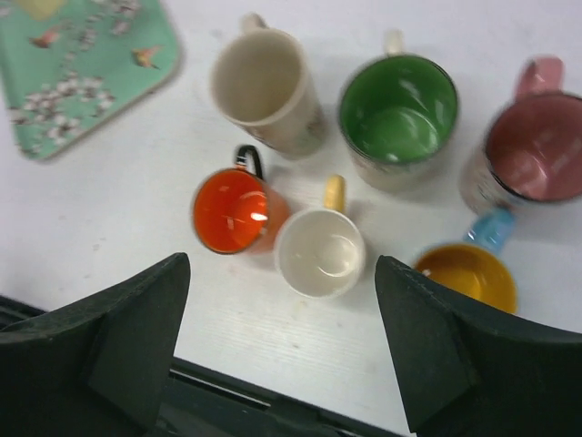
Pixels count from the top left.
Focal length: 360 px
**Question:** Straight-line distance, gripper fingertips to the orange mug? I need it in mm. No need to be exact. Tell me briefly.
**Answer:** Around 303mm to the orange mug.

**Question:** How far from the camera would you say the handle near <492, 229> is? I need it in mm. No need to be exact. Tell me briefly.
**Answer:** Around 282mm.

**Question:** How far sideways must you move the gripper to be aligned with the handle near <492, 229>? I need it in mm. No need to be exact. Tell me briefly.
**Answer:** 165mm right, more or less.

